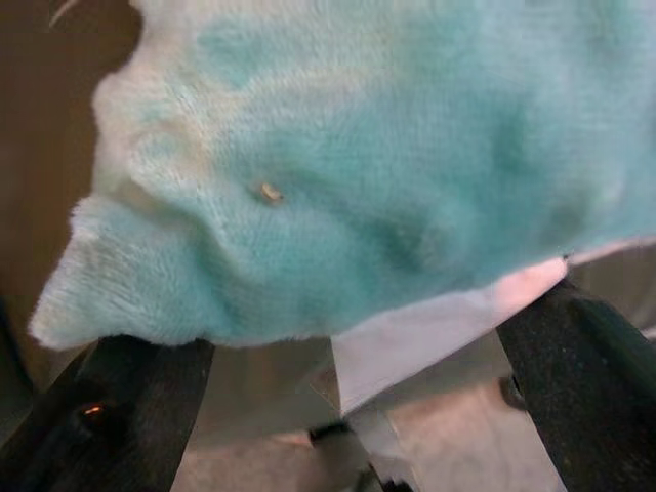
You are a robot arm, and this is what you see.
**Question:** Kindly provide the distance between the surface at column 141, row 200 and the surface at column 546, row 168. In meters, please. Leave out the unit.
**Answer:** 0.060

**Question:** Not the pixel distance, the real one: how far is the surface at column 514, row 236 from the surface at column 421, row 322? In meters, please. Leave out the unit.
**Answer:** 0.025

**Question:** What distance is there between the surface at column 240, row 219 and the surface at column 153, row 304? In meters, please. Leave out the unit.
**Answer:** 0.018

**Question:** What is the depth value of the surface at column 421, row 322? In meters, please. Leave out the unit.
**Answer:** 0.082

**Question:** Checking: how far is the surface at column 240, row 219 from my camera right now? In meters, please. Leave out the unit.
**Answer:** 0.062

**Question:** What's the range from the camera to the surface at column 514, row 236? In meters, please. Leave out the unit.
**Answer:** 0.068

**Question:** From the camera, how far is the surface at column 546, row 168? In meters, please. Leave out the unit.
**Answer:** 0.062

